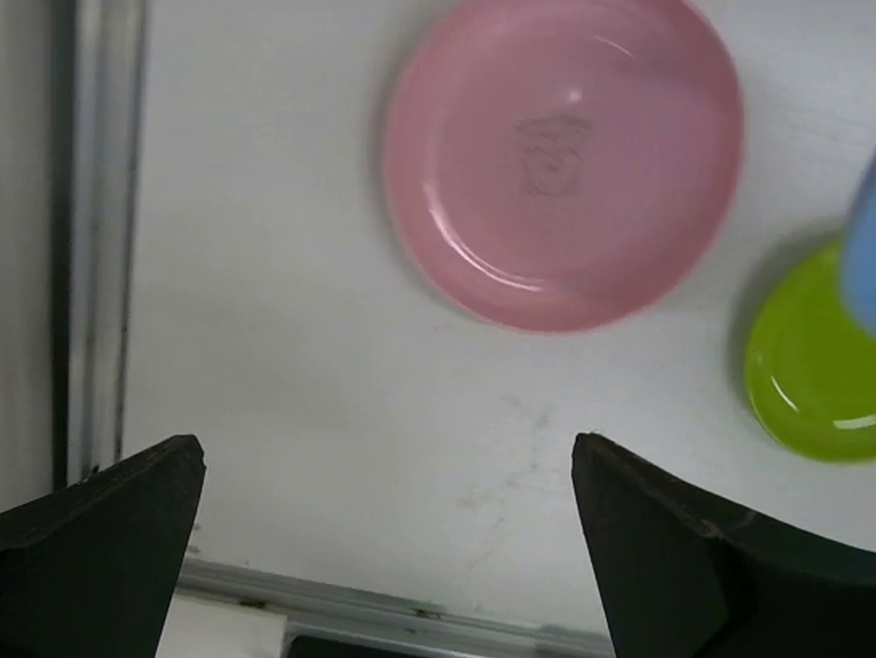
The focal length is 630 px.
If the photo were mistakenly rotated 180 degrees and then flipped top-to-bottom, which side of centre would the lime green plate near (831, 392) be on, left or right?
left
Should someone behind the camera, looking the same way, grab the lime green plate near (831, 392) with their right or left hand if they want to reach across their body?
left
